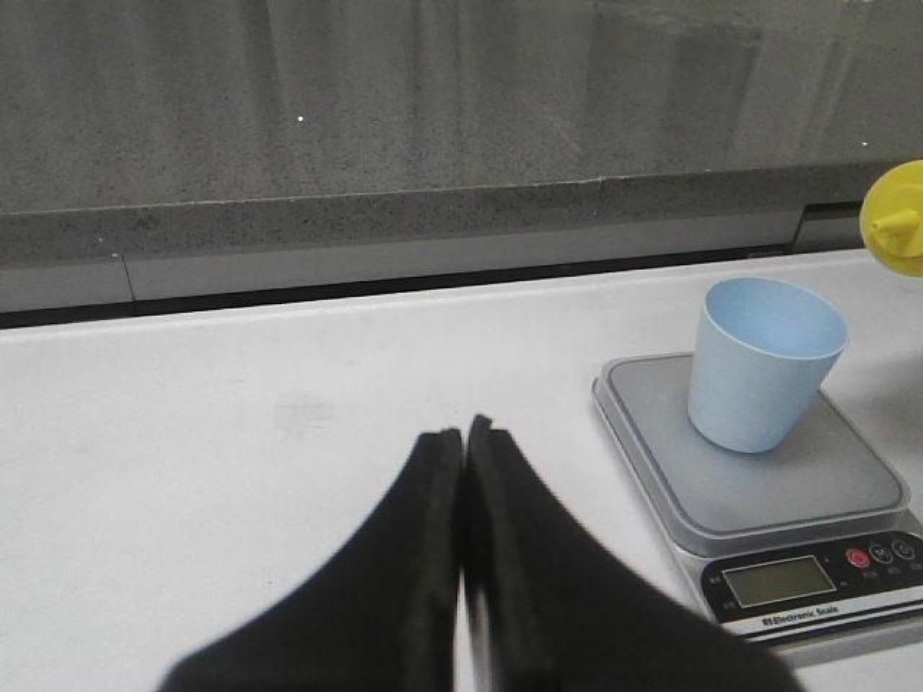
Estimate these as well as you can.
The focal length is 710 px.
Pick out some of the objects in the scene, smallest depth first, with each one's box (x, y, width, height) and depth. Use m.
gray digital kitchen scale: [593, 355, 330, 311]; 0.386 m
light blue cup: [688, 277, 159, 176]; 0.417 m

